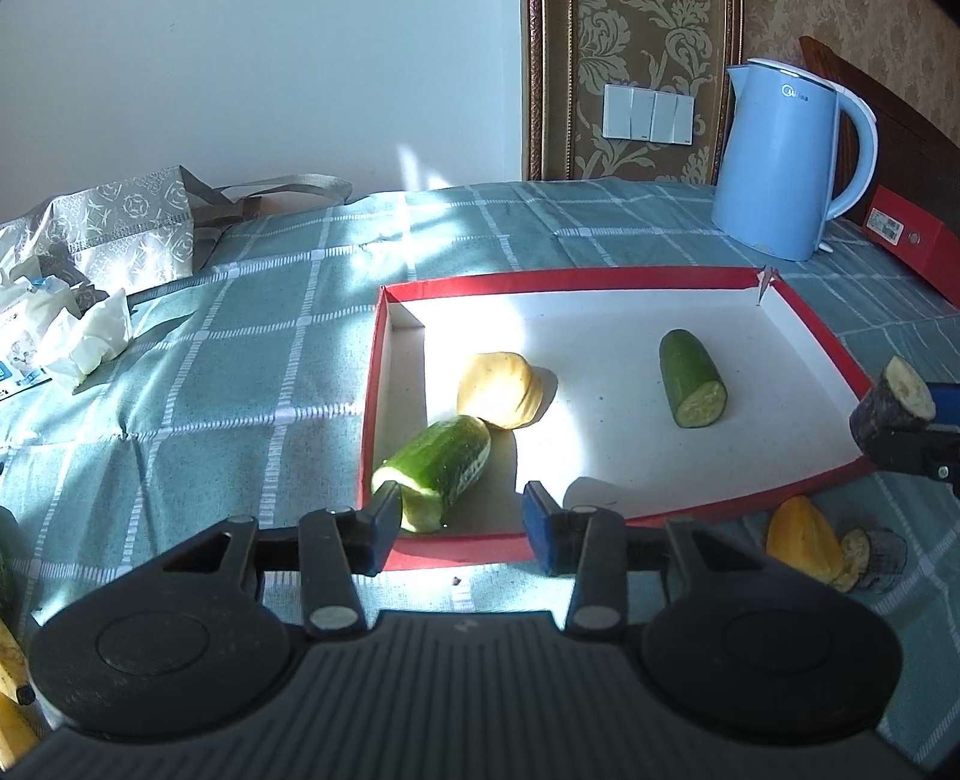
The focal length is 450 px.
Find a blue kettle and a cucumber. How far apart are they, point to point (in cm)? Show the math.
Blue kettle: pixel (774, 182), depth ≈ 37.9 cm
Cucumber: pixel (435, 467), depth ≈ 18.2 cm
Gap across the image ≈ 44.5 cm
Depth gap = 37.9 − 18.2 = 19.7 cm
Total distance = √(gap across the image² + depth gap²) = √(44.5² + 19.7²) = 48.7 cm
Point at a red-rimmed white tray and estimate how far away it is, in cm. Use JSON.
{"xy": [608, 443], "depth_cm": 22.8}
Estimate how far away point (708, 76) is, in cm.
53.9
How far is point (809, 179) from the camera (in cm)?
35.8
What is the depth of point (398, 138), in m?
0.620
